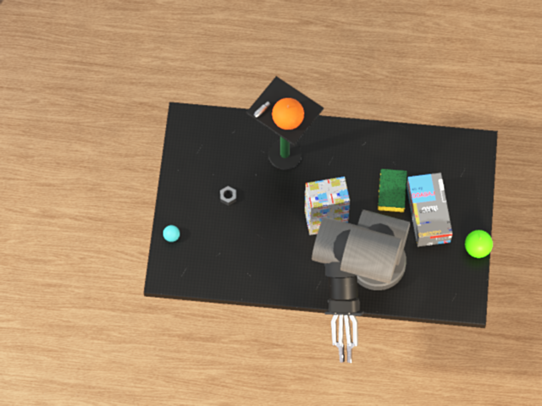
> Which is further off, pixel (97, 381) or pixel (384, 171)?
Pixel (97, 381).
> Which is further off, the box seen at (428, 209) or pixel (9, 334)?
Pixel (9, 334).
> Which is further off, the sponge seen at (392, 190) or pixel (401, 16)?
Pixel (401, 16).
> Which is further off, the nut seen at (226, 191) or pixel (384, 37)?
Pixel (384, 37).
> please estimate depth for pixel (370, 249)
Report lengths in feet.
13.6 ft.
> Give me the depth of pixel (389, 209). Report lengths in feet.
15.1 ft.
